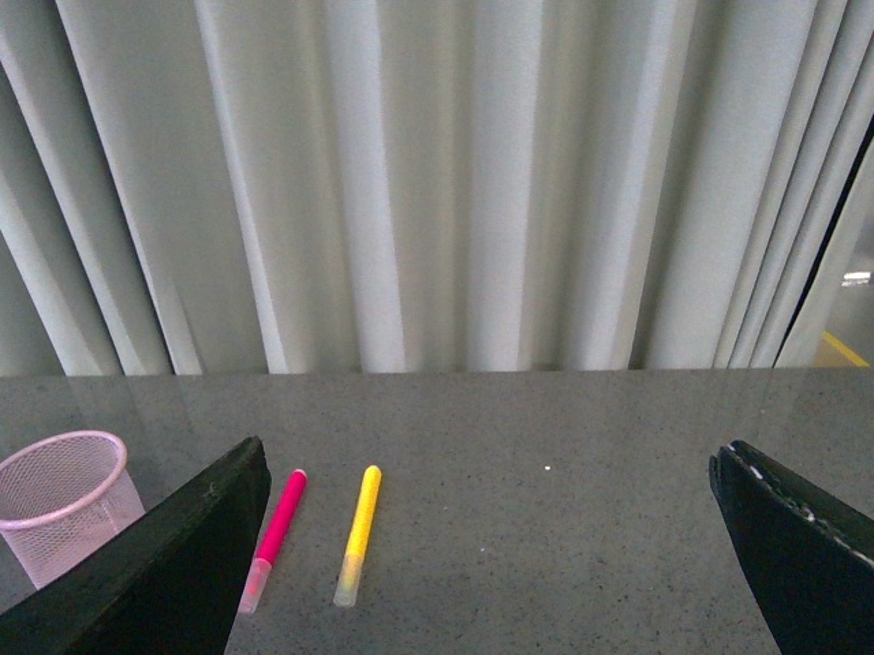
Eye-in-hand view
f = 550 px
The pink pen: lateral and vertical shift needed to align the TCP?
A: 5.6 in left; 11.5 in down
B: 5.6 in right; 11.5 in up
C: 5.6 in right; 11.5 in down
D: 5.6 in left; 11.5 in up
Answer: A
